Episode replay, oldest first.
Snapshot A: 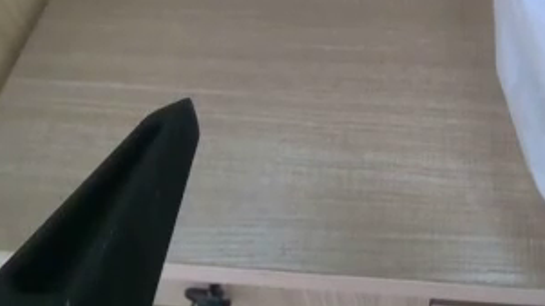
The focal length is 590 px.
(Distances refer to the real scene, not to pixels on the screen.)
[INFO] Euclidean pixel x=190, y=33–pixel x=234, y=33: 0.033m
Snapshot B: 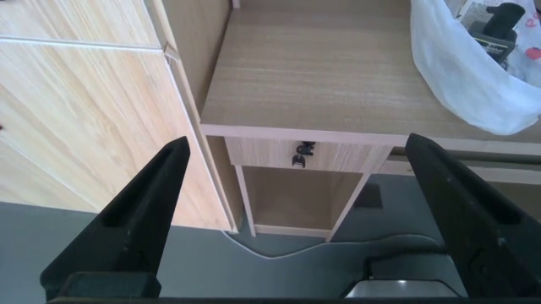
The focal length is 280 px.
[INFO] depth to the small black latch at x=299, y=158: 0.475m
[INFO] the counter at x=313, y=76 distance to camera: 0.481m
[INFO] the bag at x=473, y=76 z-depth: 0.369m
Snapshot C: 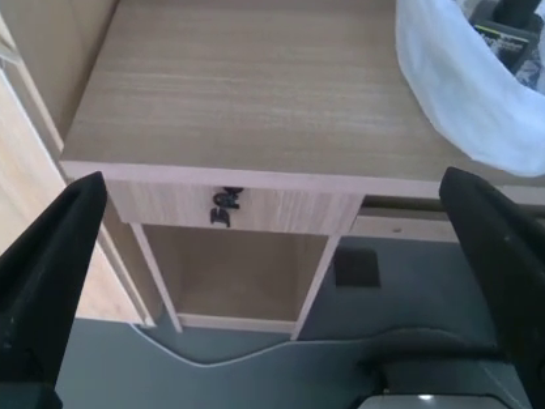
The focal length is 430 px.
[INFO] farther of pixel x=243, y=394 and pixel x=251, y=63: pixel x=243, y=394
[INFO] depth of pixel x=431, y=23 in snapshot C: 0.419m
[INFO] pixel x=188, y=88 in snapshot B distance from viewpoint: 0.430m
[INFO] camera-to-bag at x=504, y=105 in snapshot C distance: 0.372m
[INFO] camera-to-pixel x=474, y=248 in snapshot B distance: 0.085m
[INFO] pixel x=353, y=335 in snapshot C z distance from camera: 1.059m
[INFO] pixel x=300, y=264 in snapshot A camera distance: 0.355m
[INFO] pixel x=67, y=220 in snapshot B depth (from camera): 1.097m
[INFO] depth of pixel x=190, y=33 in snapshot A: 0.466m
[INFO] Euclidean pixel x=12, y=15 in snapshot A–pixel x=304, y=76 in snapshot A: 0.228m
